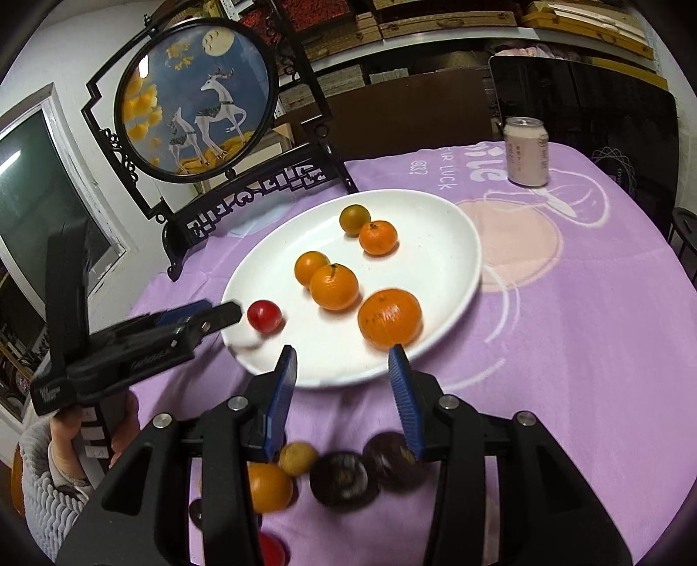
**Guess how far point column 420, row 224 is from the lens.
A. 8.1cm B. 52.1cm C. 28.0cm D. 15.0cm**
C. 28.0cm

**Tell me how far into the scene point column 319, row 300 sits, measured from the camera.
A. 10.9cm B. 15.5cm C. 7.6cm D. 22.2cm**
D. 22.2cm

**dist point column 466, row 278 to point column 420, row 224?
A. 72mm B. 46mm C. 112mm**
C. 112mm

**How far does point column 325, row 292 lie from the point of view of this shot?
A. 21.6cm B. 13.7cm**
A. 21.6cm

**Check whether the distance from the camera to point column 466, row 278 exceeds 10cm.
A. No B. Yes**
B. Yes

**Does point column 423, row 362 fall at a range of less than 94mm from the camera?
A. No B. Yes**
A. No

